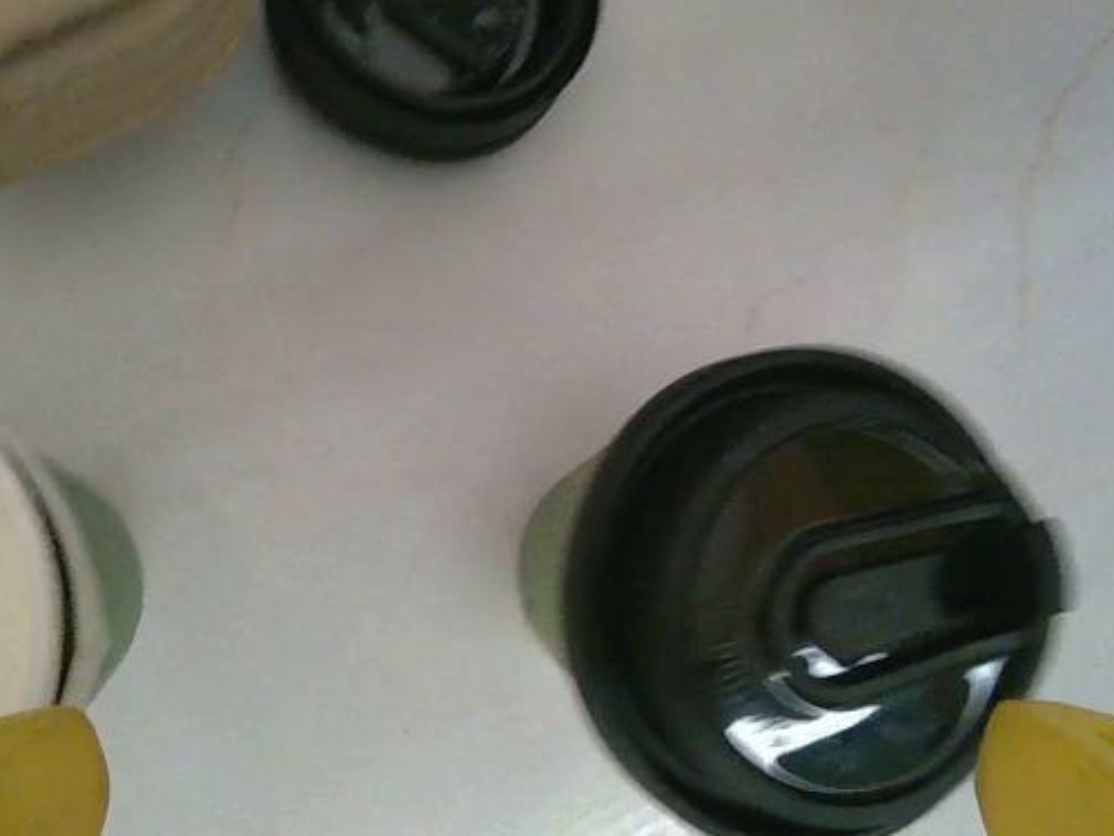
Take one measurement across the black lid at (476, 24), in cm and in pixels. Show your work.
Actual span ~ 8.7 cm
Edge pixels: (268, 24), (595, 24)
Span in pixels = 595 - 268 = 327 px
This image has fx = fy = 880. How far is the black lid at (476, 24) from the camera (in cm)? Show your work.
Depth = focal length * actual span / span in pixels = 880 * 8.7 / 327 = 23.4 cm
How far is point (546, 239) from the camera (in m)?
0.273
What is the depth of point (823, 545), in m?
0.138
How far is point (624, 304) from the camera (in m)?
0.275
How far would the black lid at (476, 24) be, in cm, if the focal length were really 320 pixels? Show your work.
Depth = focal length * actual span / span in pixels = 320 * 8.7 / 327 = 8.5 cm
